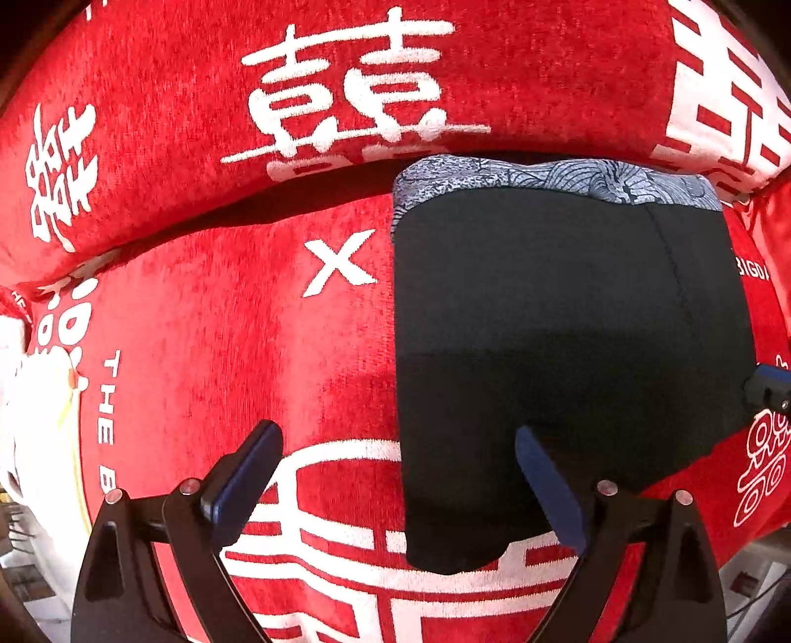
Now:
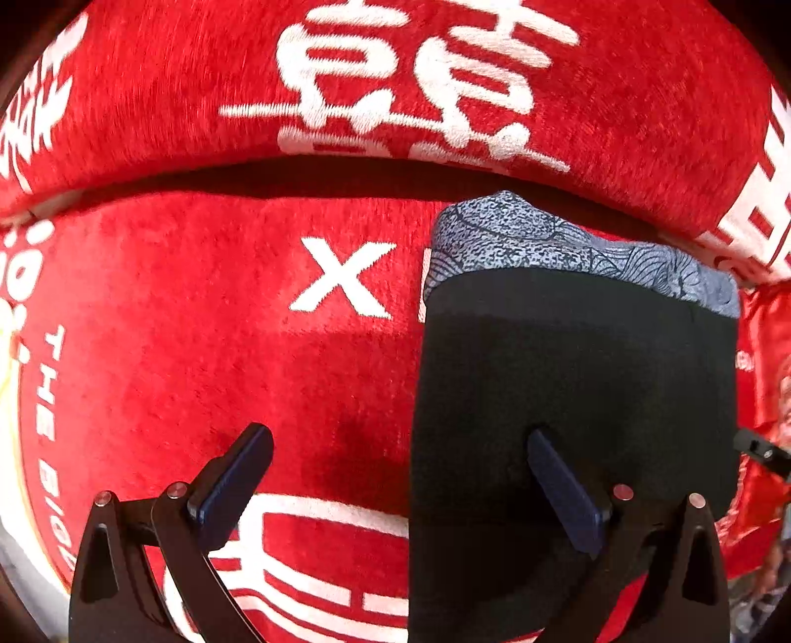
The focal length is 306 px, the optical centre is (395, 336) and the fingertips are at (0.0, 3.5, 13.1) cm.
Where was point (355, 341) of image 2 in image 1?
[352, 305]
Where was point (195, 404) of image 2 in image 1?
[234, 385]
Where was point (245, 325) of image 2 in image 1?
[269, 316]
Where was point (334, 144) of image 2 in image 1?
[307, 165]
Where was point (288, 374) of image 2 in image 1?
[306, 344]
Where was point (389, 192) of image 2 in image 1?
[364, 194]
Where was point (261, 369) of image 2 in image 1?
[284, 346]
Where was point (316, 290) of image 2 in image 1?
[320, 278]
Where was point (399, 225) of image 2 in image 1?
[375, 214]
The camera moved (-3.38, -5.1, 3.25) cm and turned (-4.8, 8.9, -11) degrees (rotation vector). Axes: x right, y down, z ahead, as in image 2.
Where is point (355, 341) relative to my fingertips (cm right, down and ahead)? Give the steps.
Match in image 1: (352, 305)
Lens distortion: small
Corrected for the turn = (352, 305) rotated by (4.8, -8.9, 11) degrees = (311, 265)
Shift in y = 265 - 341 = -76 px
Pixels from centre = 265 - 336 = -71 px
Depth = (focal length * move down - pixels from centre * move ahead) / shift = (306 * (-5.1) - (-71) * 3.25) / (-76) = (-1560.6 - (-230.75)) / (-76) = -1329.85 / (-76) = 17.5 cm
Right of the camera = (x - centre x) * depth / focal length = (355 - 395) * 17.5 / 306 = -2.3 cm
Down from the camera = (y - centre y) * depth / focal length = (341 - 336) * 17.5 / 306 = 0.3 cm
From the fingertips = (right, down, depth) - fingertips = (-2.3, 0.3, 17.5) - (0.0, 3.5, 13.1) = (-2.3, -3.2, 4.4) cm
Is that point where the fingertips would close? no
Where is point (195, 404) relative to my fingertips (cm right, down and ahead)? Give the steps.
Match in image 1: (234, 385)
Lens distortion: too large to triangulate
Estimated depth ≈ 16.2 cm
Right of the camera ≈ -12.9 cm
Down from the camera ≈ 4.3 cm
From the fingertips = (right, down, depth) - fingertips = (-12.9, 4.3, 16.2) - (0.0, 3.5, 13.1) = (-12.9, 0.8, 3.1) cm
Is that point where the fingertips would close? no
